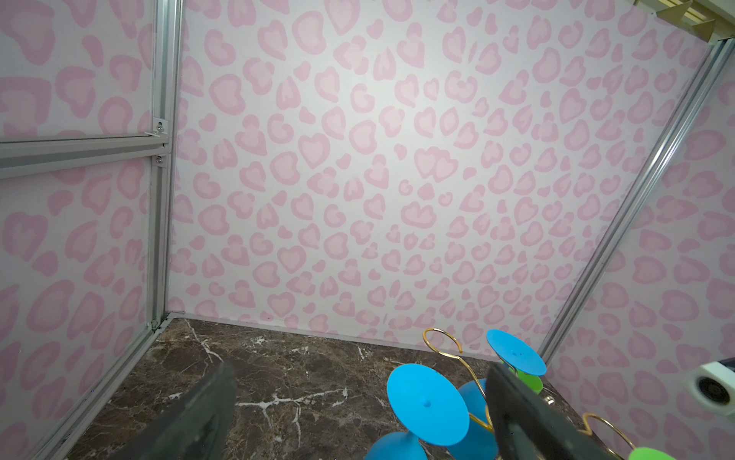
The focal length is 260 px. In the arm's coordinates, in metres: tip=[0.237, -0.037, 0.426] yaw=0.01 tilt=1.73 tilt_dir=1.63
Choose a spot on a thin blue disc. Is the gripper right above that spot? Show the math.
Thin blue disc: at (427, 403)
Where the gripper would land: below the picture
Gap right in the picture ≈ 0.103 m
Gap up in the picture ≈ 0.109 m
Picture right, in the arm's axes = (cos(yaw), sin(yaw)) = (cos(0.01), sin(0.01)) = (1.000, 0.010)
Picture up, in the arm's axes = (-sin(yaw), cos(yaw)) = (-0.010, 1.000)
Move = gap right × picture right + gap up × picture up = 0.103 × (1.000, 0.010) + 0.109 × (-0.010, 1.000) = (0.102, 0.110) m
New position = tip + move = (0.237, -0.037) + (0.102, 0.110) = (0.339, 0.073) m
Length of the move = √(0.102² + 0.110²) = 0.150 m
Lined up (within 0.02 m)? 0.150 ≥ 0.02, so no
